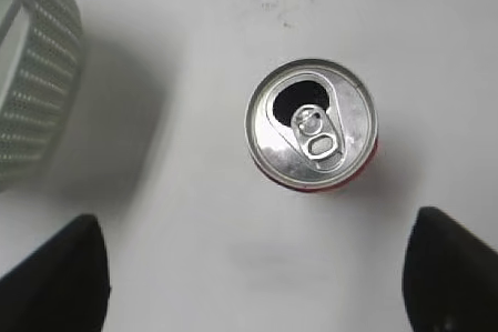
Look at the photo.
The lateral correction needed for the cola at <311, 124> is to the right.
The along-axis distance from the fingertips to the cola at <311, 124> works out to 10cm.
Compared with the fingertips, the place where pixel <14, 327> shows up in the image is lower.
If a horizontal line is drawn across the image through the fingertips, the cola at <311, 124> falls above it.
